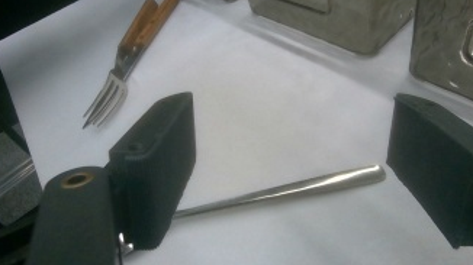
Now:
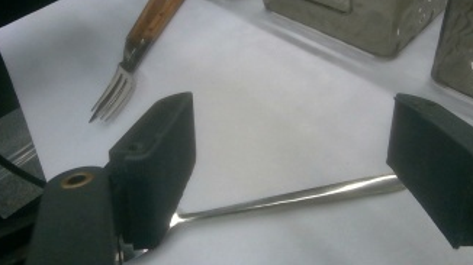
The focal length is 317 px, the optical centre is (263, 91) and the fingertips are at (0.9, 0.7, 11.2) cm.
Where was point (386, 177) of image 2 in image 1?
[372, 168]
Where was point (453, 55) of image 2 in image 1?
[430, 51]
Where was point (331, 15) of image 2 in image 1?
[312, 16]
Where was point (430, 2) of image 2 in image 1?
out of view
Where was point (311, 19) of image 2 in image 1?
[294, 21]
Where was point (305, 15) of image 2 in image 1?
[289, 17]
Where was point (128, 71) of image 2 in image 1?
[119, 78]
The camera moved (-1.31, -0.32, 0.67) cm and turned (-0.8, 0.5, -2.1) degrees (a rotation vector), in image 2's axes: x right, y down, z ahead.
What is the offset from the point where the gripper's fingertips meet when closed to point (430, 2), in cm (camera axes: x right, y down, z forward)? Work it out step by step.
Same point in image 1: out of view, so can't triangulate
Estimated depth ~ 23.5 cm
Right of the camera ~ 12.5 cm
Down from the camera ~ -6.7 cm
From the fingertips = (right, down, depth) - fingertips = (12.5, -6.7, 23.5) - (0.9, 0.7, 11.2) = (11.6, -7.4, 12.3) cm
Would closing now pinch that exact spot? no
